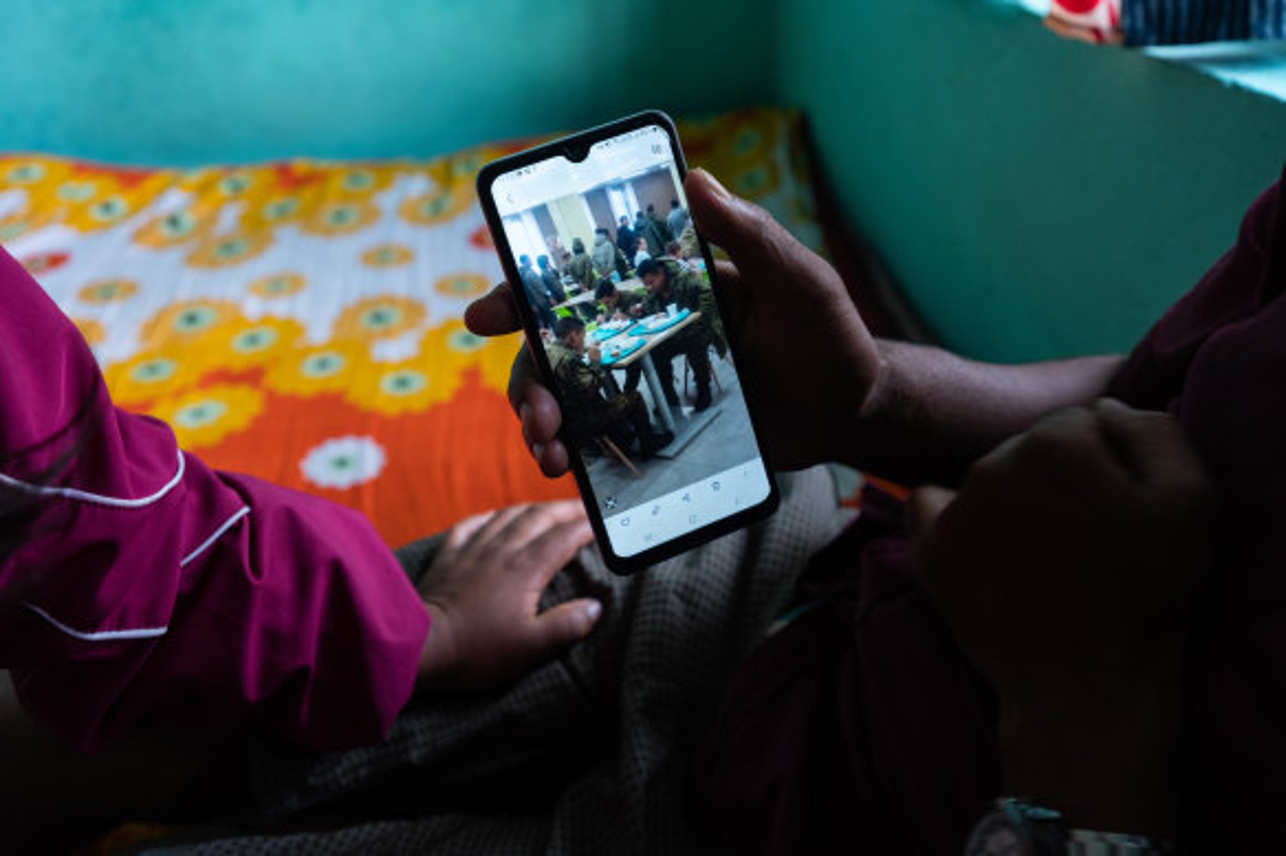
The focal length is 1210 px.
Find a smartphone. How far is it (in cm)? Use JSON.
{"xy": [628, 337], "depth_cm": 43.3}
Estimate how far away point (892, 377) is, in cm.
49.5
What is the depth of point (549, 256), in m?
0.418
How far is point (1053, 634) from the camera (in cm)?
35.8
